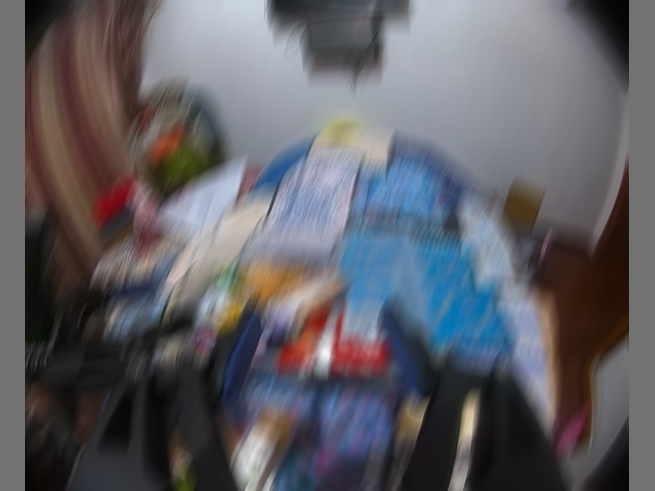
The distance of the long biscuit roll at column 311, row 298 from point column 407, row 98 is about 123.4 cm.
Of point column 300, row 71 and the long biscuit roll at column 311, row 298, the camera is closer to the long biscuit roll at column 311, row 298.
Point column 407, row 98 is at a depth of 98.3 cm.
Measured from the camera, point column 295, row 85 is 111.5 cm away.
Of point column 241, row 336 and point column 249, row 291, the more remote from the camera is point column 249, row 291.
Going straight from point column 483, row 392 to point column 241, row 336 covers 9.5 cm.
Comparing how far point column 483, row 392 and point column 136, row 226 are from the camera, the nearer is point column 483, row 392.
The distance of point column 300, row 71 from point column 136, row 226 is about 120.7 cm.
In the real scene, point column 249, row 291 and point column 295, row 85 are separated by 133.8 cm, point to point.
